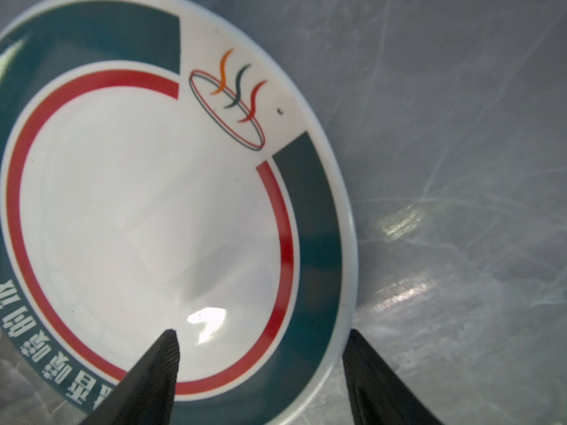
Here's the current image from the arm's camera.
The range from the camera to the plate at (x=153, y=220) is 10.5 cm.
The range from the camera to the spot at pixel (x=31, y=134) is 9.5 cm.
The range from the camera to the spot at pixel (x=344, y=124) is 9.4 cm.
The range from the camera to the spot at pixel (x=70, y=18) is 7.7 cm.
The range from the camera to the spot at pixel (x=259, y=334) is 10.6 cm.
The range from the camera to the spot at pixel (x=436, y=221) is 9.8 cm.
